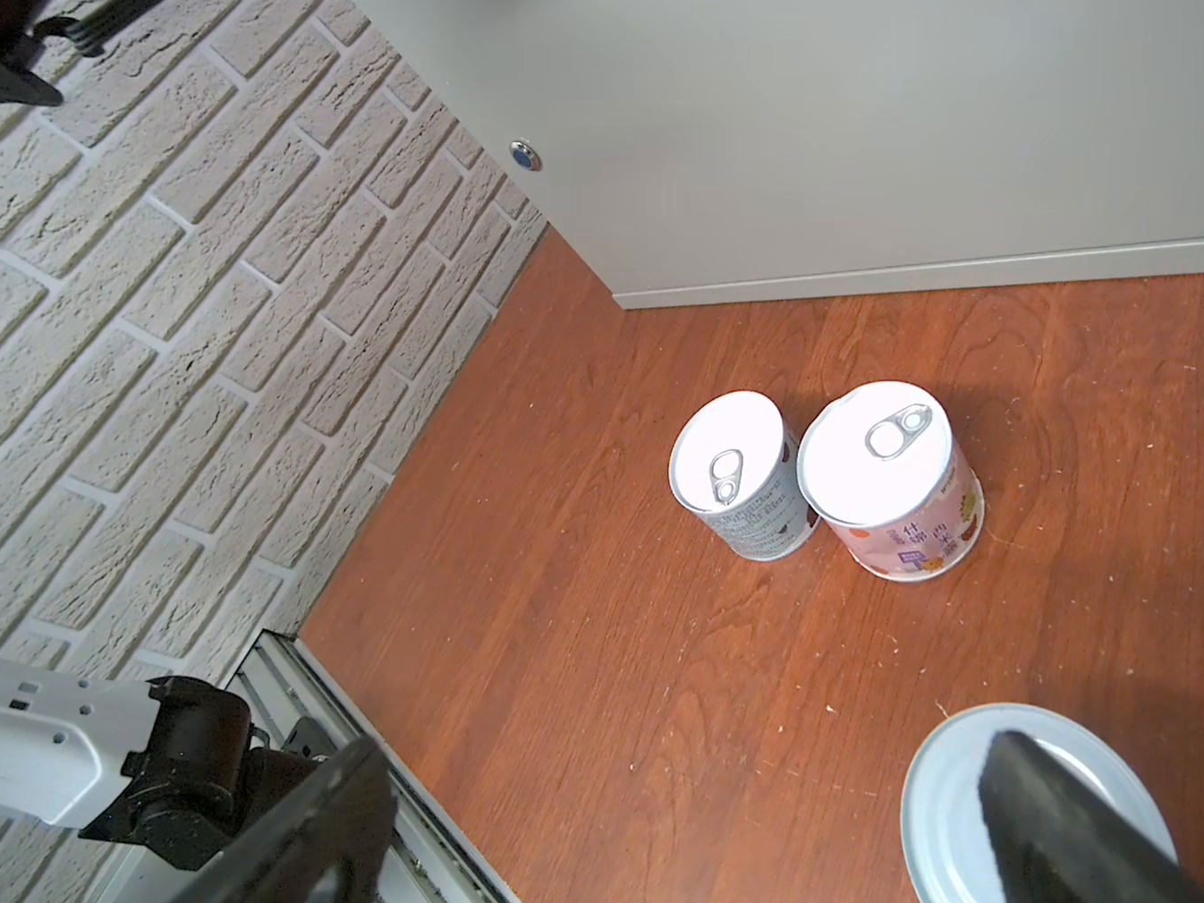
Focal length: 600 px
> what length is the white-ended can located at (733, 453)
0.096m
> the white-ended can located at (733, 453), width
0.067m
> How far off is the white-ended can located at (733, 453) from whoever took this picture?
0.342m
